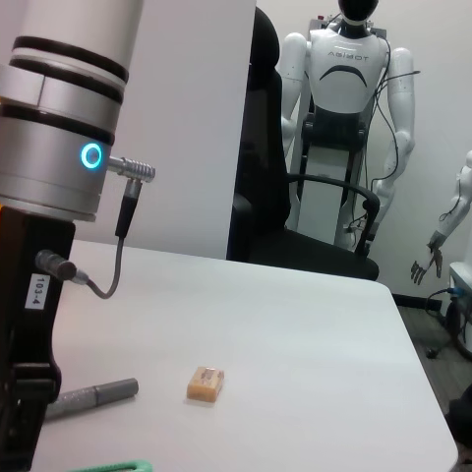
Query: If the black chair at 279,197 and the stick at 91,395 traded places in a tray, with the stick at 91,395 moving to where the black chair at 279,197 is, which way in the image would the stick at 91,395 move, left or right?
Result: right
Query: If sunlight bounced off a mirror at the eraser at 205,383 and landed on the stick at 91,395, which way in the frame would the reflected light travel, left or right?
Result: left
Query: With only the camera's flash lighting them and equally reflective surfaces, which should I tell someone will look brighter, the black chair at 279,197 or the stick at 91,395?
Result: the stick
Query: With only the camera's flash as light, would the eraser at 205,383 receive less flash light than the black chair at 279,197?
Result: no
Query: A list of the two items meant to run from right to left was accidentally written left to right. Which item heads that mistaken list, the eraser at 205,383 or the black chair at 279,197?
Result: the eraser
